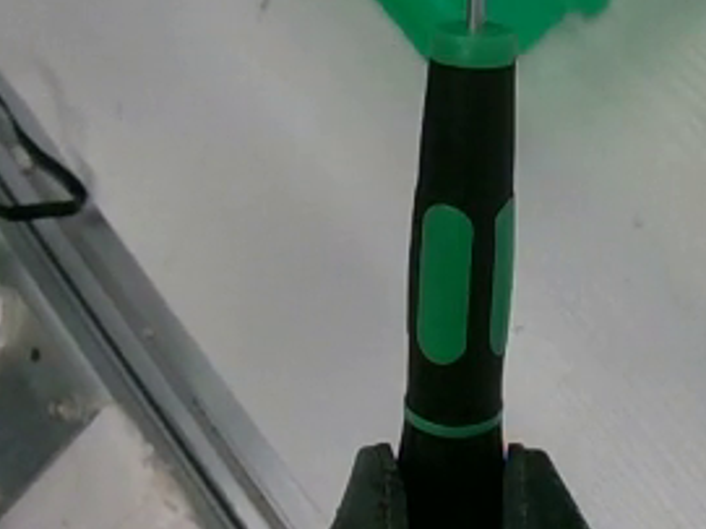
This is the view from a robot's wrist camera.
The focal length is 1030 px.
- Of the spot at (x=530, y=282) and the black-and-green screwdriver located at (x=462, y=293), which is a longer way from the camera?
= spot at (x=530, y=282)
- The spot at (x=293, y=327) is further than the spot at (x=668, y=295) by how much, in cm?
= 6.7
- Report the depth value at the spot at (x=298, y=410). (in cm)
= 39.9
- Estimate the distance between the camera and the spot at (x=300, y=368). (in cm)
= 40.0
- Which of the two, the spot at (x=608, y=235) or the spot at (x=186, y=290), is further from the camera?
= spot at (x=186, y=290)
